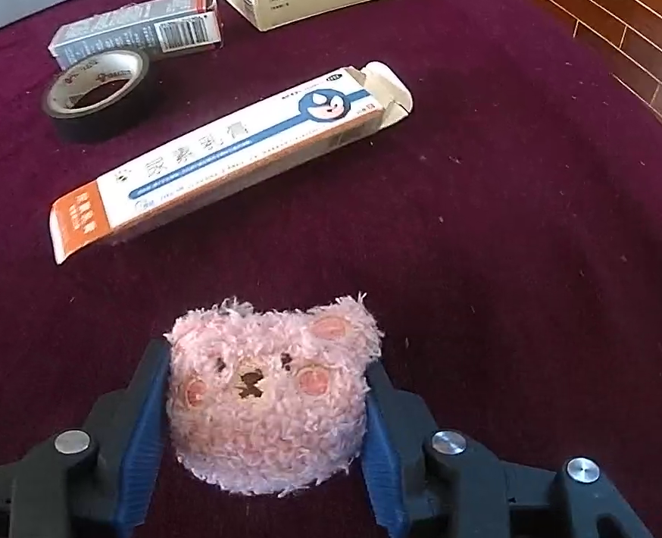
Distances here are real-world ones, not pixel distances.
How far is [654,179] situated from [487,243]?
9.4 centimetres

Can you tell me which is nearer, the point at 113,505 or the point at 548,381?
the point at 113,505

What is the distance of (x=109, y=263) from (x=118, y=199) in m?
0.024

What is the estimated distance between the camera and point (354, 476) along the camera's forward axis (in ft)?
0.383

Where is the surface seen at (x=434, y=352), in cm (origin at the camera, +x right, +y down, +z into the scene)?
(3.1, 2.5, 13.5)

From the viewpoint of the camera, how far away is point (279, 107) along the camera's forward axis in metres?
0.168

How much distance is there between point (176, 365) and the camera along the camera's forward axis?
3.94 inches

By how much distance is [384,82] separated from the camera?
0.179 metres

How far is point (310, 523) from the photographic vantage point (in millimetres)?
110

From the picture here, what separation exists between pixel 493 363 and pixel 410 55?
0.513 feet

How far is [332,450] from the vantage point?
0.095 meters

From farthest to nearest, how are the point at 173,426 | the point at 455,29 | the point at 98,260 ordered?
the point at 455,29
the point at 98,260
the point at 173,426

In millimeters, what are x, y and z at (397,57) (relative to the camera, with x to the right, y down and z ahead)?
(36, -103, 214)

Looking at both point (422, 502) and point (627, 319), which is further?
point (627, 319)

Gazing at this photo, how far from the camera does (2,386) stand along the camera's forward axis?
0.418 feet

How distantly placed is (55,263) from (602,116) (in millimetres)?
247

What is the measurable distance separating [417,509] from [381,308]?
3.10 inches

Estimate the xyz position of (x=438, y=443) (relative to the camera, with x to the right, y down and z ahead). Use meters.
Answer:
(0.021, 0.032, 0.081)

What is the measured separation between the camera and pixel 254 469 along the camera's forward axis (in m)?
0.091

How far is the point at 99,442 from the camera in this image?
0.073 metres

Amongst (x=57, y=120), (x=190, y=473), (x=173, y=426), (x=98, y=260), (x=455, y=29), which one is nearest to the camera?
(x=173, y=426)

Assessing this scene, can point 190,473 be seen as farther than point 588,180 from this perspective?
No

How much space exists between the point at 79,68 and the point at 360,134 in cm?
15.1
